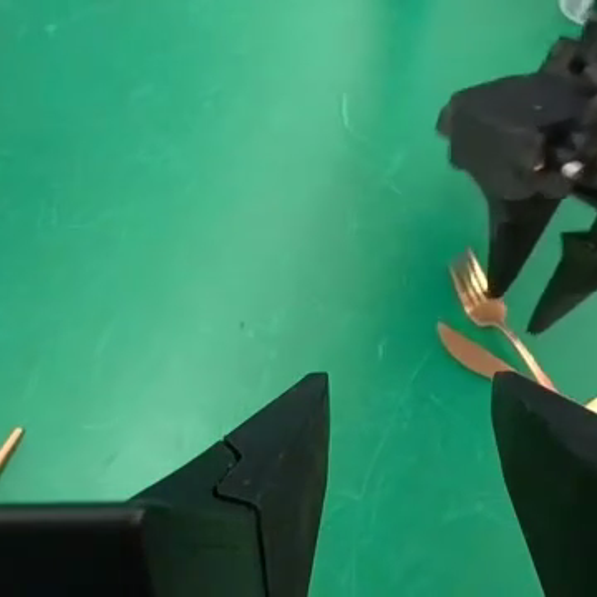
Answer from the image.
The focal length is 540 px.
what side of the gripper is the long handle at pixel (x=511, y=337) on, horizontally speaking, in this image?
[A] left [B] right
B
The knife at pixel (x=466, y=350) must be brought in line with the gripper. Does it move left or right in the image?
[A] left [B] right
A
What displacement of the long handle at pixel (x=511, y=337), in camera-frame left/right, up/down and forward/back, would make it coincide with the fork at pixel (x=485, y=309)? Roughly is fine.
17mm left, then 18mm up, then 2mm forward
